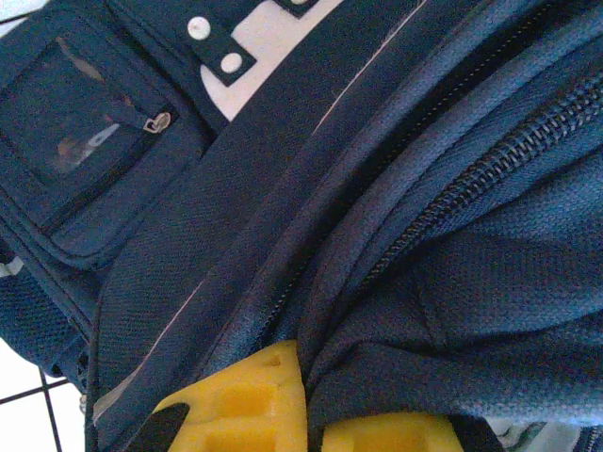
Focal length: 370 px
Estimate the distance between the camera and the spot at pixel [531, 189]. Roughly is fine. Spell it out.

Seven centimetres

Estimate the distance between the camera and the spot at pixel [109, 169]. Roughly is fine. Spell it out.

Twenty-five centimetres

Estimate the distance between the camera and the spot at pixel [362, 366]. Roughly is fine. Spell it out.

Six centimetres

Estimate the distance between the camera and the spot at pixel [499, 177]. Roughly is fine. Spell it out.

Seven centimetres

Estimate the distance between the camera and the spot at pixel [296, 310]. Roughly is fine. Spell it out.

Nine centimetres

